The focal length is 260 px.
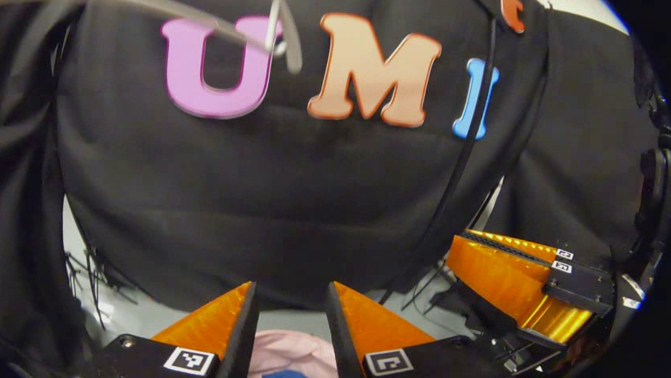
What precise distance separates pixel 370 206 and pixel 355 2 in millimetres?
642

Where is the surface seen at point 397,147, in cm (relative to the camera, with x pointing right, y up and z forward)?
(17.7, 12.9, 69.4)

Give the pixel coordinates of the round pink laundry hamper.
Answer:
[309, 354]

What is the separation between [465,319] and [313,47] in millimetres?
1694

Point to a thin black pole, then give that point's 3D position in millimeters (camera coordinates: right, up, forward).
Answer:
(465,155), at (228, 63, 403)

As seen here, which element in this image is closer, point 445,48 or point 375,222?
point 445,48

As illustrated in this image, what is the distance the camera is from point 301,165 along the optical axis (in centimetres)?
66.7

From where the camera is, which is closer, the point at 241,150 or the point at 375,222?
the point at 241,150

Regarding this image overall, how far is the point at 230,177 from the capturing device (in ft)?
2.086

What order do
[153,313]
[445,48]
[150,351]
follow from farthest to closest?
1. [153,313]
2. [445,48]
3. [150,351]

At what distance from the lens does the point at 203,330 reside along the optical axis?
0.292 feet

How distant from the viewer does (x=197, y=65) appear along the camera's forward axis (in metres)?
0.466

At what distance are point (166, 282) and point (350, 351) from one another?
0.987 metres

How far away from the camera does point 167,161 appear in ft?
1.848

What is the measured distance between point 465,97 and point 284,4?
56.1 cm

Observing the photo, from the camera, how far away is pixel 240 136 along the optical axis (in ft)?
1.931

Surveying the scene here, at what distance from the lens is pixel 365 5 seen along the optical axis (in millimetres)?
467

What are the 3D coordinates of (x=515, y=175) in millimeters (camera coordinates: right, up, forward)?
(682, 49, 785)

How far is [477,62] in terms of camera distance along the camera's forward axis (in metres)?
0.603
